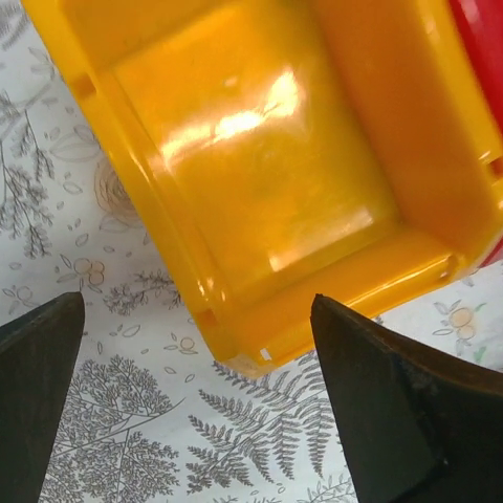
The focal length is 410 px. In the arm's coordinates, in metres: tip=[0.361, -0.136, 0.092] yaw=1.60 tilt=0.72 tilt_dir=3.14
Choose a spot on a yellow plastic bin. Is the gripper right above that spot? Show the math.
Yellow plastic bin: at (304, 149)
Going straight down, the gripper lands at: (197, 304)
Error right in the picture ≈ 0.055 m
Error up in the picture ≈ 0.061 m
Picture right, in the arm's axes = (cos(yaw), sin(yaw)) = (cos(1.60), sin(1.60)) = (-0.029, 1.000)
Picture up, in the arm's axes = (-sin(yaw), cos(yaw)) = (-1.000, -0.029)
Move = error right × picture right + error up × picture up = 0.055 × (-0.029, 1.000) + 0.061 × (-1.000, -0.029) = (-0.063, 0.053) m
New position = tip + move = (0.361, -0.136) + (-0.063, 0.053) = (0.298, -0.083) m
Distance to move = √((-0.063)² + 0.053²) = 0.082 m
Lined up (within 0.02 m)? 0.082 ≥ 0.02, so no
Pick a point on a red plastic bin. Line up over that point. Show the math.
Red plastic bin: at (501, 30)
Going straight down, the gripper lands at: (197, 304)
Error right in the picture ≈ 0.096 m
Error up in the picture ≈ 0.092 m
Picture right, in the arm's axes = (cos(yaw), sin(yaw)) = (cos(1.60), sin(1.60)) = (-0.029, 1.000)
Picture up, in the arm's axes = (-sin(yaw), cos(yaw)) = (-1.000, -0.029)
Move = error right × picture right + error up × picture up = 0.096 × (-0.029, 1.000) + 0.092 × (-1.000, -0.029) = (-0.095, 0.093) m
New position = tip + move = (0.361, -0.136) + (-0.095, 0.093) = (0.266, -0.043) m
Distance to move = √((-0.095)² + 0.093²) = 0.133 m
Lined up already (within 0.02 m)? 0.133 ≥ 0.02, so no
